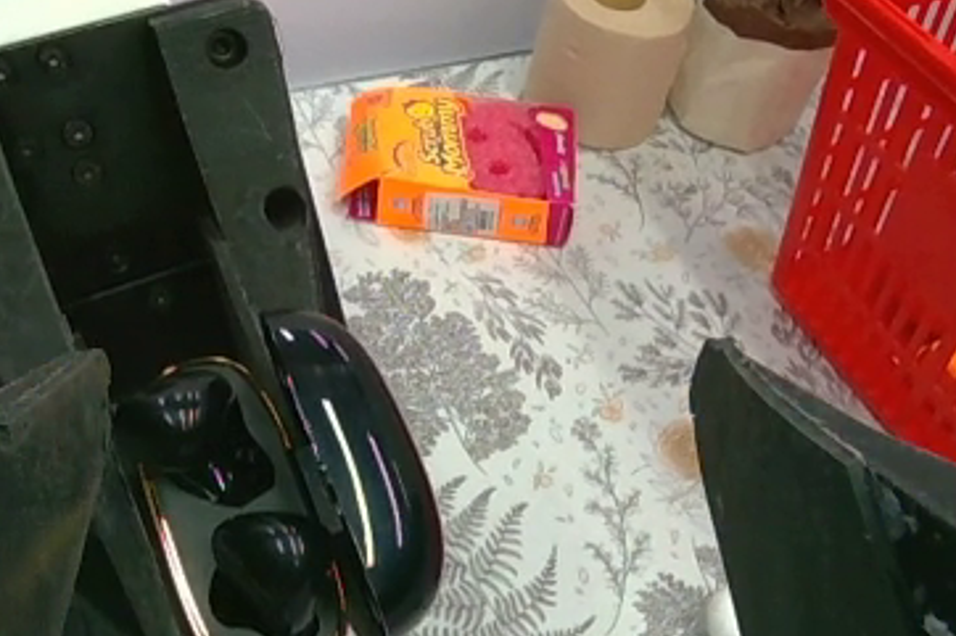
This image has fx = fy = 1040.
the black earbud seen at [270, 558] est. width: 1.5 cm.
